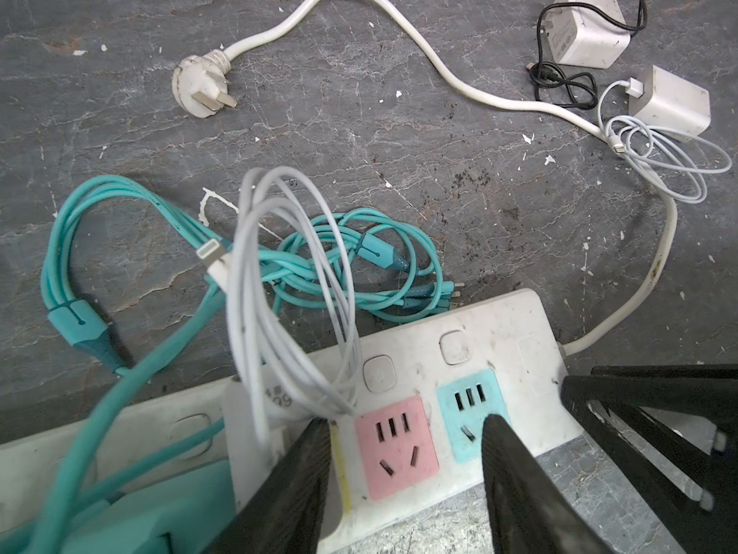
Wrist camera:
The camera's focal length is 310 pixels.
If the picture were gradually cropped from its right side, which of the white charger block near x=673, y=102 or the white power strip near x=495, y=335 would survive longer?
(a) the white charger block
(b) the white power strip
b
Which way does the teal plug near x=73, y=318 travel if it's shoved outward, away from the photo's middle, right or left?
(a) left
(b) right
a
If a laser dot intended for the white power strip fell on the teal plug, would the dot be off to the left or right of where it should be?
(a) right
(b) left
b
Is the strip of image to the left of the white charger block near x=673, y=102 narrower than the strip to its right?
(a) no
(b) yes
a
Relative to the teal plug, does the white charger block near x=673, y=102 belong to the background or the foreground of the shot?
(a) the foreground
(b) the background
b
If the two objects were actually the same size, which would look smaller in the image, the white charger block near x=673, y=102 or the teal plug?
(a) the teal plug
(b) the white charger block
b
